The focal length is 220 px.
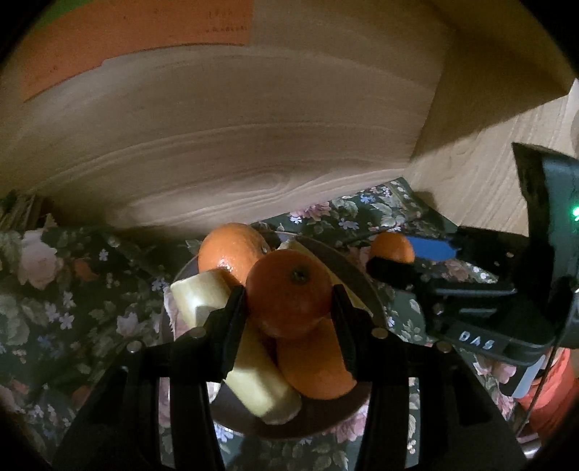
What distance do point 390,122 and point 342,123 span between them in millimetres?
93

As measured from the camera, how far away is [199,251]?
157mm

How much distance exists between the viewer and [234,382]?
0.361ft

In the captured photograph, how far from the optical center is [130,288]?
0.158 meters

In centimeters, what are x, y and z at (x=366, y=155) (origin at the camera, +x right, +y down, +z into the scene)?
(11.1, -11.3, 29.5)

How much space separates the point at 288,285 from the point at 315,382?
0.065m

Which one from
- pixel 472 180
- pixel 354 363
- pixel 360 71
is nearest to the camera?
pixel 354 363

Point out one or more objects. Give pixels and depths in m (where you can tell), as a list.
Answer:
- pale wooden panel [235, 144]: 0.195 m
- dark stem scar [300, 275]: 0.103 m
- flower-patterned dark green cloth [72, 290]

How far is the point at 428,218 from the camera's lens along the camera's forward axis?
1.098 ft

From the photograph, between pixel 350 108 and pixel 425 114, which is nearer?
pixel 350 108

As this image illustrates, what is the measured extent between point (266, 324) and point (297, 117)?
19.4 cm

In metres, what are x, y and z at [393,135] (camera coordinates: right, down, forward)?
(0.160, -0.150, 0.291)

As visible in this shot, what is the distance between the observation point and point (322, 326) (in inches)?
4.85

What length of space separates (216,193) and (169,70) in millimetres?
134

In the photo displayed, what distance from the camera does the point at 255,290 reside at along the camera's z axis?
102 millimetres

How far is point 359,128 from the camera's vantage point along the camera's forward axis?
0.253 meters

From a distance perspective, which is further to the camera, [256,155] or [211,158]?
[256,155]

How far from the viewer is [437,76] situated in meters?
0.228
